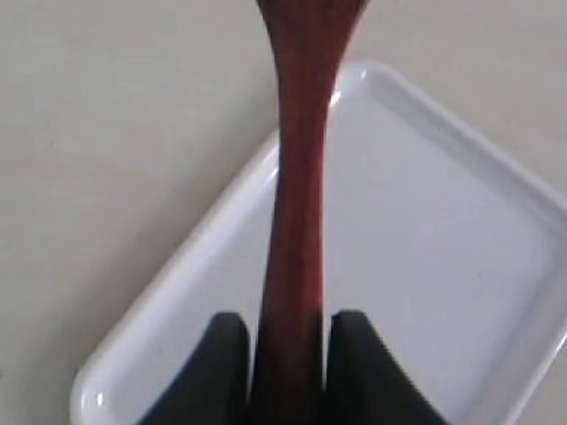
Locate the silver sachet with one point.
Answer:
No silver sachet in view
Say the depth of the point at 31,314.
Answer:
14.7 inches
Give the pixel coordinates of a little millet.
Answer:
Not in view
how far is it the point at 126,207 to the white tray @ 459,247
Answer:
7.2 inches
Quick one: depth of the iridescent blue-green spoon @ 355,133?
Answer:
Not visible
